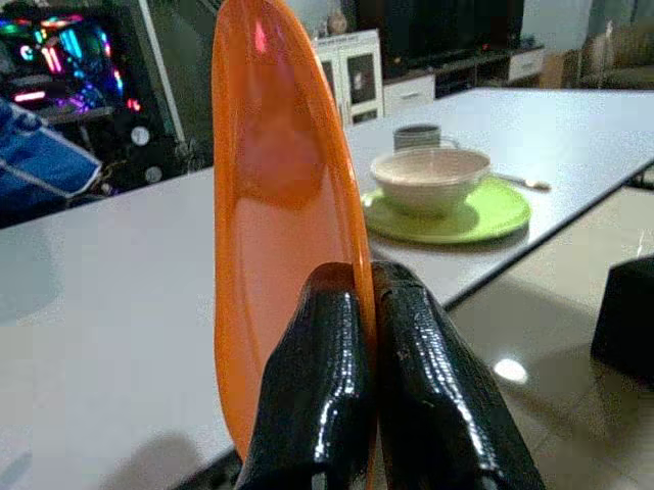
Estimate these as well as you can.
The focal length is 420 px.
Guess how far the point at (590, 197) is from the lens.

About 51.5 cm

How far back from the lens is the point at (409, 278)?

About 7.7 cm

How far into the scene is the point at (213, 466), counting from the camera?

About 25.1 cm

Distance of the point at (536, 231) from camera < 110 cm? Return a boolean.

True

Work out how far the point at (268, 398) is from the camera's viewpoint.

About 6.1 cm

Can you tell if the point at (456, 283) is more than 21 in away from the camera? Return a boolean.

False

